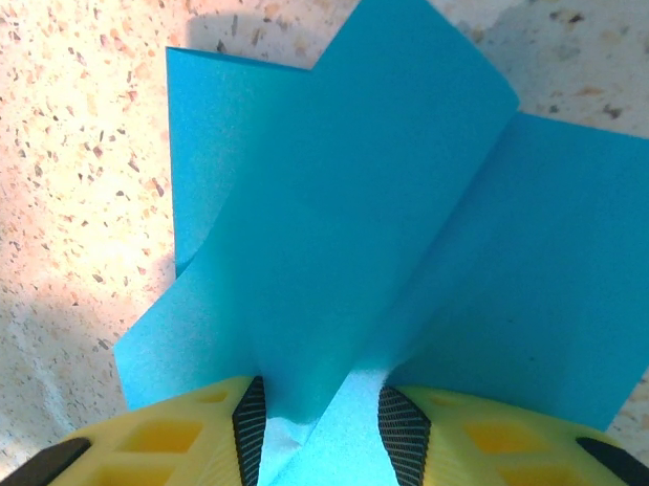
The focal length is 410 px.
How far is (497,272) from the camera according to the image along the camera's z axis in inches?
2.66

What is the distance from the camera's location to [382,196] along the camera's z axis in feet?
0.23

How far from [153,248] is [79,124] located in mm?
36

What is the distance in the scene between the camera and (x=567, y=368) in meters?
0.07

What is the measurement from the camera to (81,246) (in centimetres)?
12.2

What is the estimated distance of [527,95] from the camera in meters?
0.06

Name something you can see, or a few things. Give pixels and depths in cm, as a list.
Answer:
- blue paper [387, 251]: 7.2 cm

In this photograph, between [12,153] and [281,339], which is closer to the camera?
[281,339]

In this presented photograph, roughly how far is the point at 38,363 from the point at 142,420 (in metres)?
0.13

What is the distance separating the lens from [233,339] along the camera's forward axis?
0.09m

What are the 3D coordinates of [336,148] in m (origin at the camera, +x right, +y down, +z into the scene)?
(0.002, -0.016, 0.070)

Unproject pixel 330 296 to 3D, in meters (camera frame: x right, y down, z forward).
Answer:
(0.001, 0.010, 0.080)

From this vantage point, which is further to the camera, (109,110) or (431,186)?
(109,110)

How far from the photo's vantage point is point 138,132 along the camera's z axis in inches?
3.74

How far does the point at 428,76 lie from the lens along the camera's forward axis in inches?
2.39

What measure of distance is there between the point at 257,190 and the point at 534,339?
56 mm

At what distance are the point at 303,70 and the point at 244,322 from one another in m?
0.05
